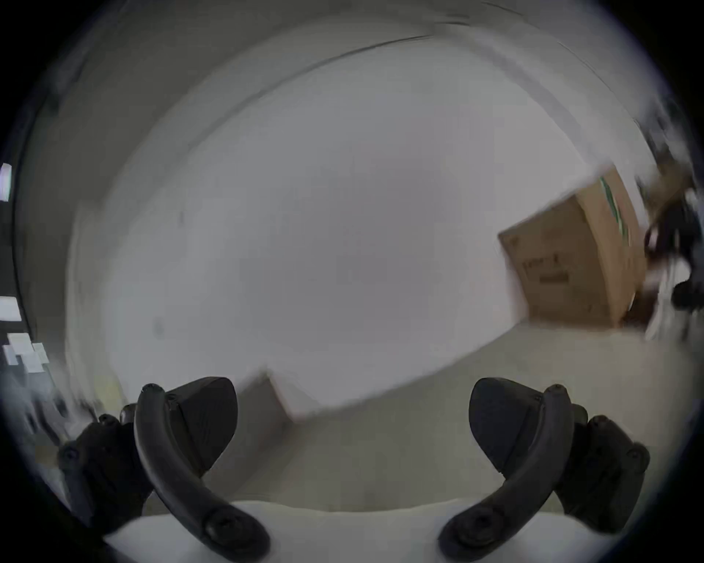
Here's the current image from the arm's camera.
How much distance separates the camera from the surface at (x=402, y=305) in cm? Digits only. Answer: 104.0
How far from the surface at (x=522, y=264) is the surface at (x=402, y=305) in cm? Digits only. Answer: 67.2
depth of the surface at (x=338, y=386)
Answer in cm. Digits only. Answer: 107.5
How far into the scene is the surface at (x=288, y=400), counting from the camera in cm? Digits only. Answer: 111.6
Looking at this photo, what's the depth of the surface at (x=391, y=250) in cm? Digits only. Answer: 105.2
Order the surface at (x=359, y=391) and the surface at (x=522, y=264) by distance to the camera: which is closest? Answer: surface at (x=522, y=264)
what is distance of the surface at (x=503, y=173) to the camera
Answer in cm. Digits only. Answer: 93.7
